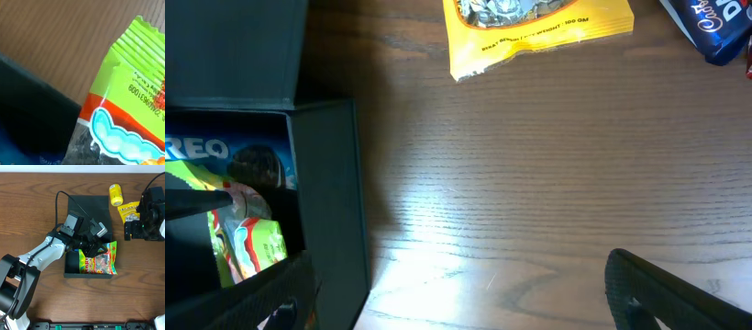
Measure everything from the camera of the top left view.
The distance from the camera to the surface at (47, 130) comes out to 13.2 centimeters.
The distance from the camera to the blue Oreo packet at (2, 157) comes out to 13.2 centimeters.
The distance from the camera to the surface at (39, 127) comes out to 13.2 centimeters.
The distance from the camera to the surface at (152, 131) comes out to 9.5 centimeters.
